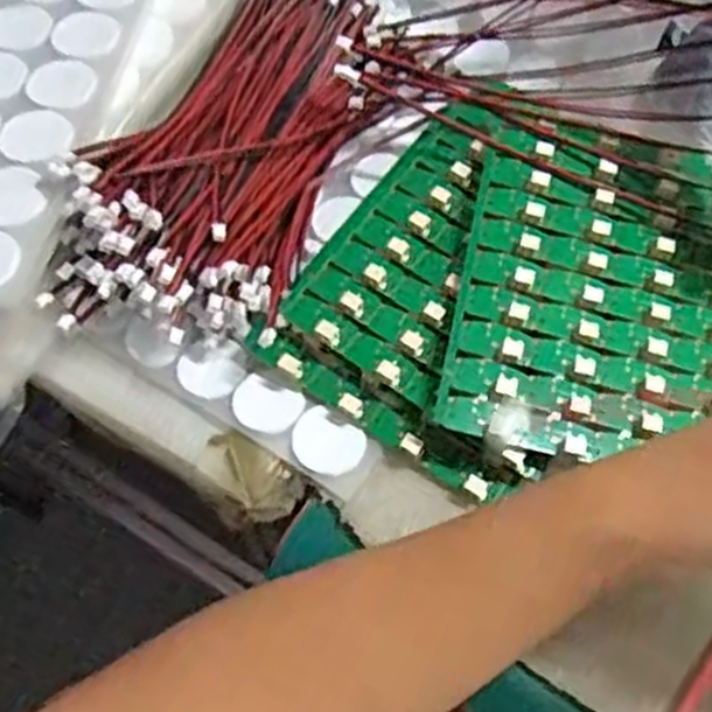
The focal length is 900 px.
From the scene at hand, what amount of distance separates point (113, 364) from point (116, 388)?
11mm

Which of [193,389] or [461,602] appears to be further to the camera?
[193,389]

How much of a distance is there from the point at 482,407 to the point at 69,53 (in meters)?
0.242

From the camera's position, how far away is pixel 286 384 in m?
0.384

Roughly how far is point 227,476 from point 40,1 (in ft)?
0.773

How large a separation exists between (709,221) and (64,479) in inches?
17.65

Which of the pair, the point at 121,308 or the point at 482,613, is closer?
the point at 482,613

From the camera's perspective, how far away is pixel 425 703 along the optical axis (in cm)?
32.4

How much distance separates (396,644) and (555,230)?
0.181 meters

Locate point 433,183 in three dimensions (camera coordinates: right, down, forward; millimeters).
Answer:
(37, -79, 408)

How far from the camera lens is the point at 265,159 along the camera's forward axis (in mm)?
415

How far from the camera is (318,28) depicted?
439mm

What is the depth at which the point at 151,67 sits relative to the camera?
0.421m

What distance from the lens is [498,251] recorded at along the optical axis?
1.235ft

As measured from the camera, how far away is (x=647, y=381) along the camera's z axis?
1.171 ft

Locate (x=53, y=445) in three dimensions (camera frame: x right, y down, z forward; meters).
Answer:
(-0.195, 0.057, 0.619)

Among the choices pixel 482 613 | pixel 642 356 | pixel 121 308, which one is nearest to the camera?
pixel 482 613

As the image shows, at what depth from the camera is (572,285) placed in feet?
1.224

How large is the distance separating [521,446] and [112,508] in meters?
0.388

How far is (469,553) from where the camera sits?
312 mm

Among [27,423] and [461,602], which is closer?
[461,602]

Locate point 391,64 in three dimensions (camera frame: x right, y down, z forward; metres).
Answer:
(0.019, -0.146, 0.447)

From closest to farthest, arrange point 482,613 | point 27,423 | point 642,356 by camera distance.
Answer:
point 482,613
point 642,356
point 27,423
